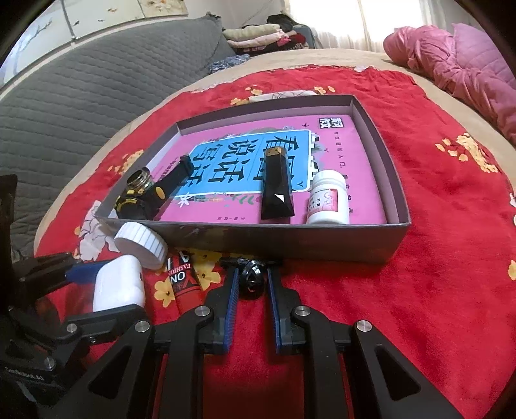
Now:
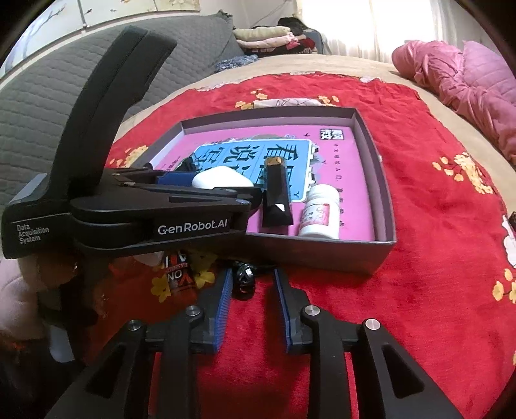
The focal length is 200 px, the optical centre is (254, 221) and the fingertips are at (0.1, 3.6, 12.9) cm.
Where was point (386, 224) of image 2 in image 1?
[397, 207]
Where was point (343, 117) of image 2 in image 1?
[341, 105]
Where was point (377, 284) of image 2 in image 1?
[394, 271]
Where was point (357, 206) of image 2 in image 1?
[364, 192]
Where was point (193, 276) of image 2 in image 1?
[197, 277]
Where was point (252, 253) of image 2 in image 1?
[257, 248]
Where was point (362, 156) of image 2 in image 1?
[364, 141]
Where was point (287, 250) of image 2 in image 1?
[295, 241]
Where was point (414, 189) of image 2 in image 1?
[420, 171]
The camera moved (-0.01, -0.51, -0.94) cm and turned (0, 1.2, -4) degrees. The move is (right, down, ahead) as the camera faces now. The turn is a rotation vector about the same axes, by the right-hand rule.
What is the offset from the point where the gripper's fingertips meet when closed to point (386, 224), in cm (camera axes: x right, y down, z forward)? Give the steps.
Same point in image 1: (397, 207)
Lens distortion: too large to triangulate
Depth ≈ 11.1 cm
Right of the camera ≈ 8.7 cm
Down from the camera ≈ 0.2 cm
Offset = (right, down, depth) - fingertips = (8.7, 0.2, 11.1) - (0.1, 3.6, 12.9) = (8.6, -3.4, -1.8) cm
Between the fingers? no
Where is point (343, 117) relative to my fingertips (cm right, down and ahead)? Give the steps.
Same point in image 1: (341, 105)
Lens distortion: too large to triangulate
Depth ≈ 23.7 cm
Right of the camera ≈ 12.8 cm
Down from the camera ≈ -14.9 cm
Offset = (right, down, depth) - fingertips = (12.8, -14.9, 23.7) - (0.1, 3.6, 12.9) = (12.7, -18.5, 10.8) cm
Between the fingers? no
